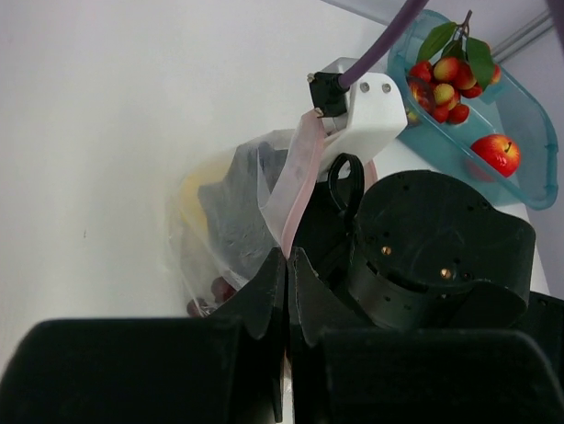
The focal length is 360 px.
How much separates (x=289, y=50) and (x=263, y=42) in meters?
0.044

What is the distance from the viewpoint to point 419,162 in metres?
0.590

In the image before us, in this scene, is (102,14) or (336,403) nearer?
(336,403)

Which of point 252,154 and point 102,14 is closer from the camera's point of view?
point 252,154

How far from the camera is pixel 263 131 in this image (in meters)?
0.470

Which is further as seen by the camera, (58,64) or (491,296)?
(58,64)

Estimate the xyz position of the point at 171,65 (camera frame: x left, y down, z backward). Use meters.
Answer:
(0.136, -0.180, -0.440)

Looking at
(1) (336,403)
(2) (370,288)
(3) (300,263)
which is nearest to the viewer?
(1) (336,403)

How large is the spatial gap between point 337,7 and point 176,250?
51.6 centimetres

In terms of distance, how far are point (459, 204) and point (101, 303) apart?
315 millimetres

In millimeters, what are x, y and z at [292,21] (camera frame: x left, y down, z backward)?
(-17, -300, -563)

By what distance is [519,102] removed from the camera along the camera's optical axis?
668mm

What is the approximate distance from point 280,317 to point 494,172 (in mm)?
560

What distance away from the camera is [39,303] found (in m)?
0.309

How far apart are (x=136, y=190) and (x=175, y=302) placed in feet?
0.401

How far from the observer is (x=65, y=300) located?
1.044ft

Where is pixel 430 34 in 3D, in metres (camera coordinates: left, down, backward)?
(-0.258, -0.308, -0.616)

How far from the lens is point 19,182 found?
33.1cm

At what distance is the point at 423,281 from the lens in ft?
0.421

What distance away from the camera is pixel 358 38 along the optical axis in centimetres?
62.3

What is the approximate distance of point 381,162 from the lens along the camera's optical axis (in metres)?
0.551

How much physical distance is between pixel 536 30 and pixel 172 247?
0.836 m

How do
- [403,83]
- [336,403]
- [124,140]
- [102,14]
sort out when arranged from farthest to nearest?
[403,83] → [102,14] → [124,140] → [336,403]
